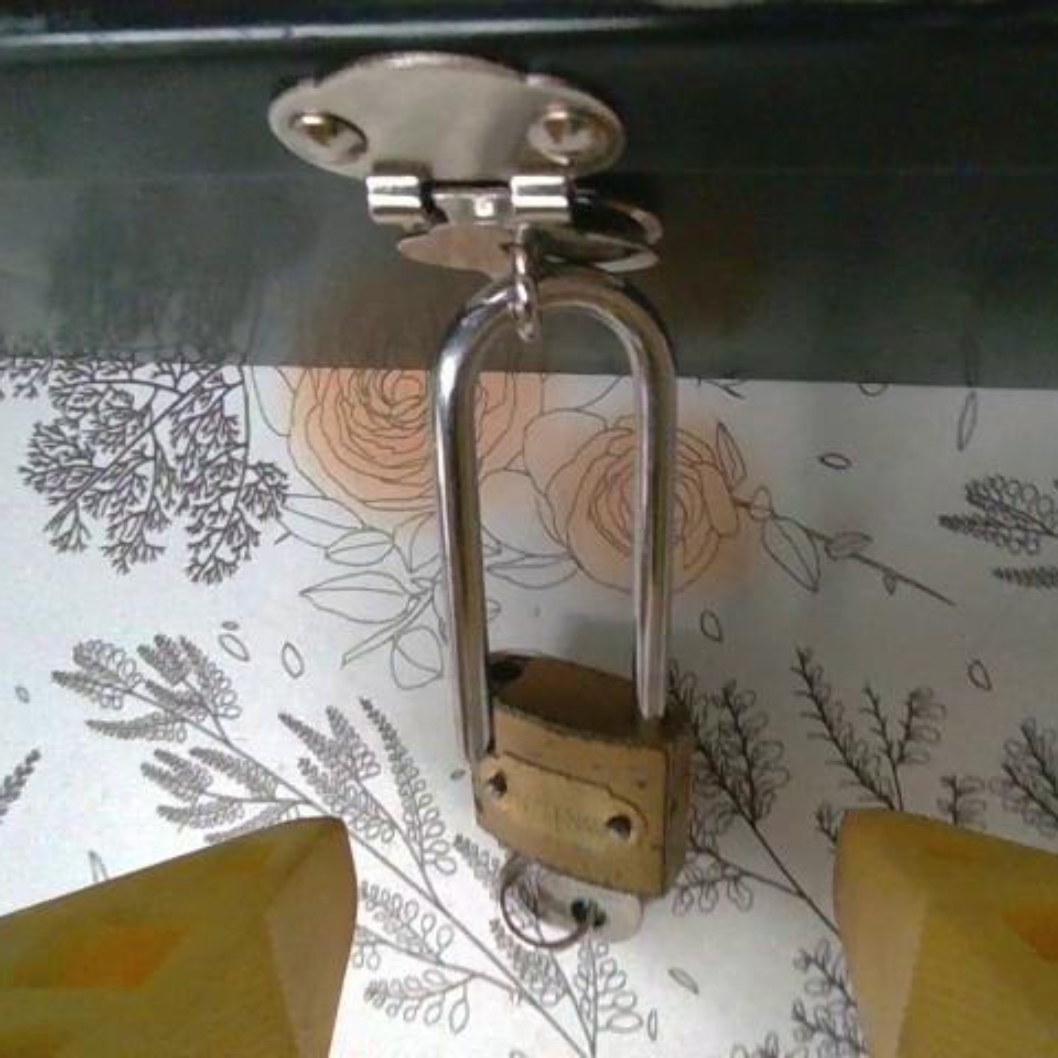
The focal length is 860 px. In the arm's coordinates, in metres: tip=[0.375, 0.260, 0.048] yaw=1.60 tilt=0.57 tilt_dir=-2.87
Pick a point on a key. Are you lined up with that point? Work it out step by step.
Key: at (574, 904)
Where the gripper would land: (609, 829)
Error right in the image ≈ -0.008 m
Error up in the image ≈ -0.016 m
Image right, in the arm's axes = (cos(yaw), sin(yaw)) = (cos(1.60), sin(1.60)) = (-0.029, 1.000)
Image up, in the arm's axes = (-sin(yaw), cos(yaw)) = (-1.000, -0.029)
Move = error right × image right + error up × image up = -0.008 × (-0.029, 1.000) + (-0.016) × (-1.000, -0.029) = (0.016, -0.008) m
New position = tip + move = (0.375, 0.260) + (0.016, -0.008) = (0.391, 0.252) m
Distance to move = √(0.016² + (-0.008)²) = 0.018 m
Lined up (within 0.02 m)? 0.018 < 0.02, so yes
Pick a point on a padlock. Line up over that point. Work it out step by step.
Padlock: at (578, 761)
Where the gripper would land: (609, 829)
Error right in the image ≈ -0.004 m
Error up in the image ≈ 0.009 m
Image right, in the arm's axes = (cos(yaw), sin(yaw)) = (cos(1.60), sin(1.60)) = (-0.029, 1.000)
Image up, in the arm's axes = (-sin(yaw), cos(yaw)) = (-1.000, -0.029)
Move = error right × image right + error up × image up = -0.004 × (-0.029, 1.000) + 0.009 × (-1.000, -0.029) = (-0.009, -0.004) m
New position = tip + move = (0.375, 0.260) + (-0.009, -0.004) = (0.366, 0.256) m
Distance to move = √((-0.009)² + (-0.004)²) = 0.010 m
Lined up to begin with (within 0.02 m)? 0.010 < 0.02, so yes
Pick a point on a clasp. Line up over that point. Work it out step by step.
Clasp: at (450, 122)
Where the gripper would land: (609, 829)
Error right in the image ≈ -0.001 m
Error up in the image ≈ 0.056 m
Image right, in the arm's axes = (cos(yaw), sin(yaw)) = (cos(1.60), sin(1.60)) = (-0.029, 1.000)
Image up, in the arm's axes = (-sin(yaw), cos(yaw)) = (-1.000, -0.029)
Move = error right × image right + error up × image up = -0.001 × (-0.029, 1.000) + 0.056 × (-1.000, -0.029) = (-0.056, -0.003) m
New position = tip + move = (0.375, 0.260) + (-0.056, -0.003) = (0.319, 0.257) m
Distance to move = √((-0.056)² + (-0.003)²) = 0.056 m
Lined up to begin with (within 0.02 m)? 0.056 ≥ 0.02, so no
